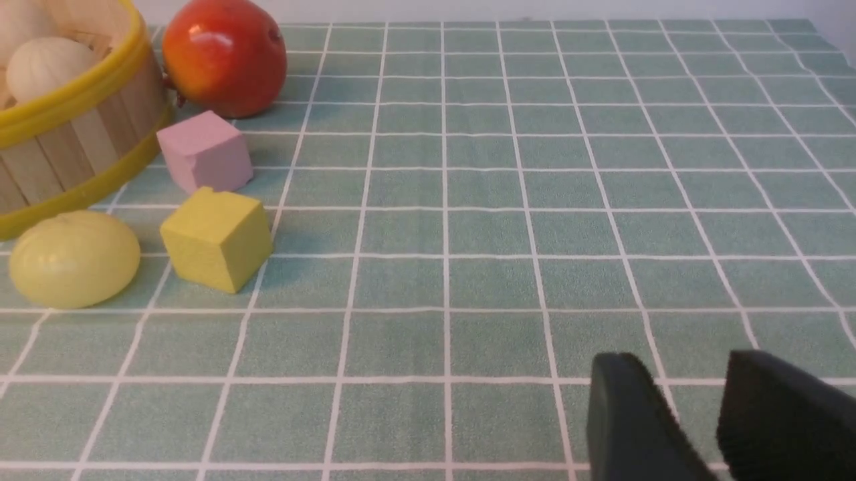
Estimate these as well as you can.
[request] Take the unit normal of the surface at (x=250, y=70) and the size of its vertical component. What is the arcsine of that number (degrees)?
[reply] 1°
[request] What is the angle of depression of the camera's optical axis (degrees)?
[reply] 43°
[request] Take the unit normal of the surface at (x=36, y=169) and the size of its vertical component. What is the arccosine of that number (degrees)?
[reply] 87°
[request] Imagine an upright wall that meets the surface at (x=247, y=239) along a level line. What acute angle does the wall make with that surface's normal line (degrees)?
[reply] 89°
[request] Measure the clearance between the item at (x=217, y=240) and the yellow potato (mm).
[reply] 16 millimetres
